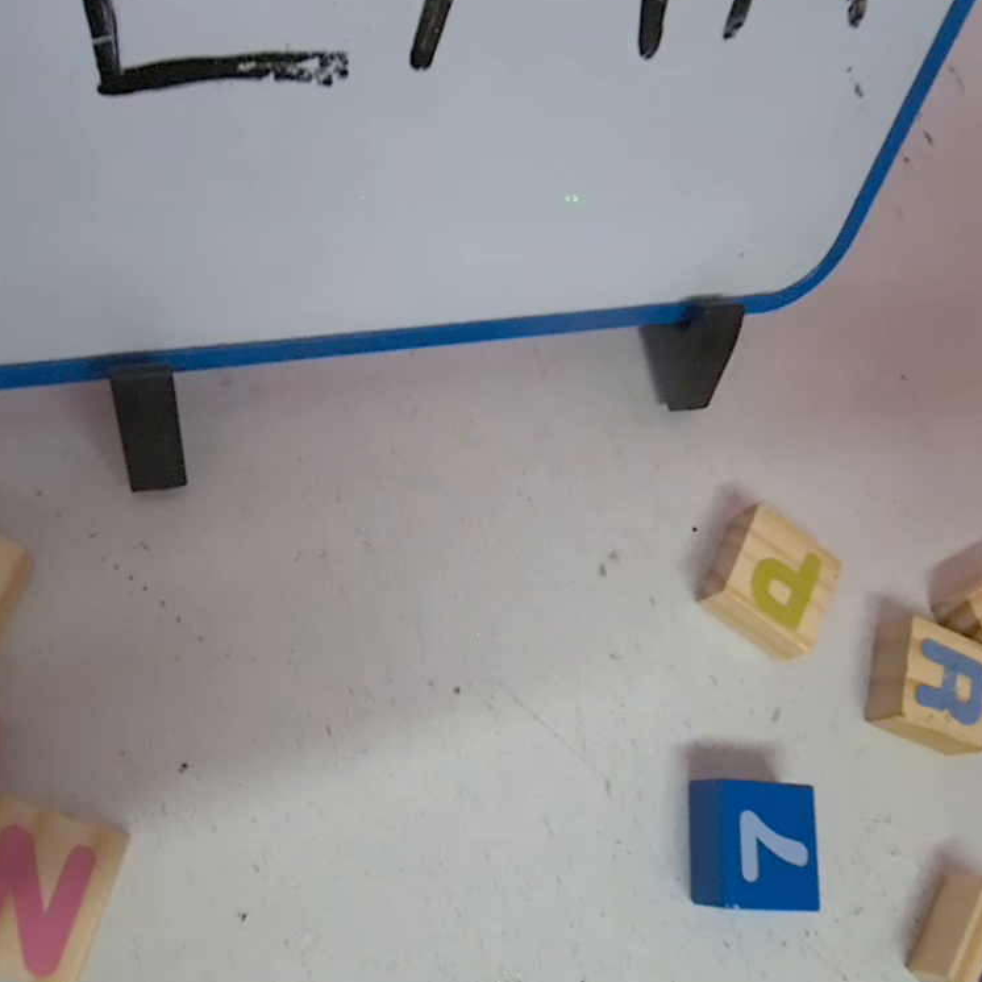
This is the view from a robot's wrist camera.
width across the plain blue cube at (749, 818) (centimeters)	3.2
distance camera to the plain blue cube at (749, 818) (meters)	0.226
